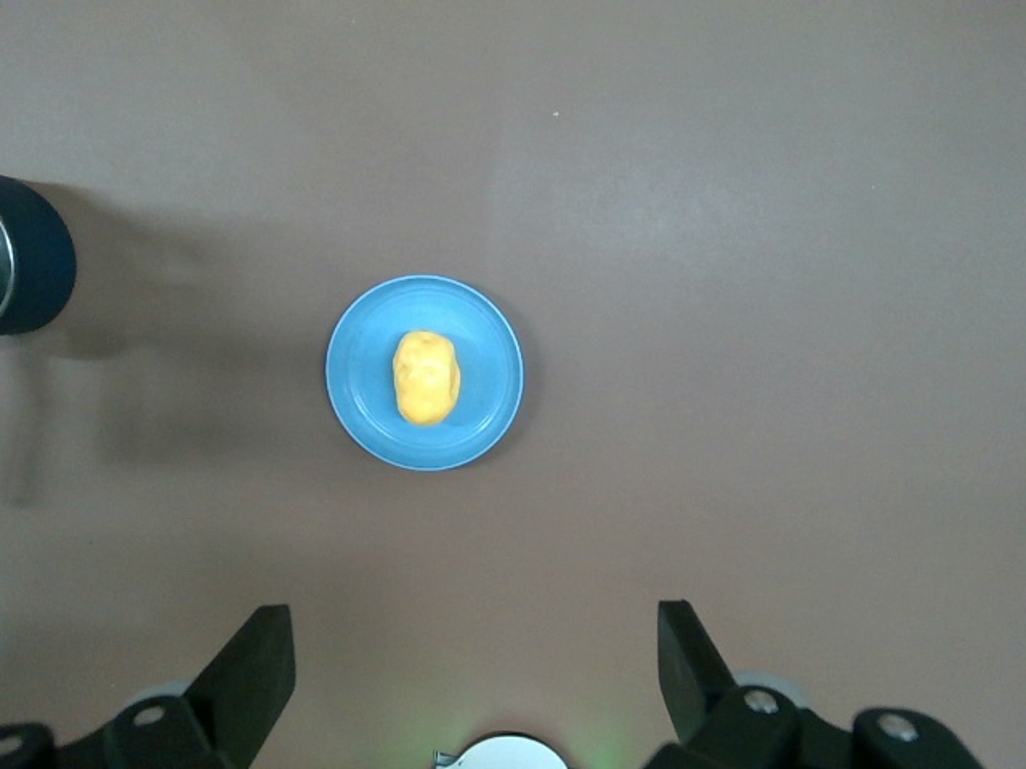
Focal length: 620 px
If both were moved onto an empty tray, which would take up less of its surface, the yellow potato or the plate at (x=414, y=303)? Answer in JSON.
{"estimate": "the yellow potato"}
In a smallest-to-largest lineup, would putting the yellow potato after the plate at (x=414, y=303) be a mistake? Answer in JSON.
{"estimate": "yes"}
